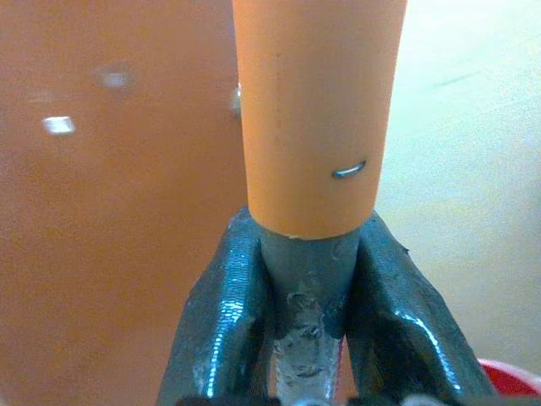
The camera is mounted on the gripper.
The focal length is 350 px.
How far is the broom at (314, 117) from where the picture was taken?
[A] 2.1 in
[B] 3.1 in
[A]
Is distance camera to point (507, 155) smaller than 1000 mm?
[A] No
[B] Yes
[B]
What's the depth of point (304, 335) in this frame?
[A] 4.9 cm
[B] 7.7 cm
[B]
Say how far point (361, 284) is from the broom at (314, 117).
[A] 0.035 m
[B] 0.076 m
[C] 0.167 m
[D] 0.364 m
[A]
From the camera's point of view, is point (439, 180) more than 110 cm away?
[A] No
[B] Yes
[A]
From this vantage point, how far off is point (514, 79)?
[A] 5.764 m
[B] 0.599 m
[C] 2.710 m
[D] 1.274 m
[B]
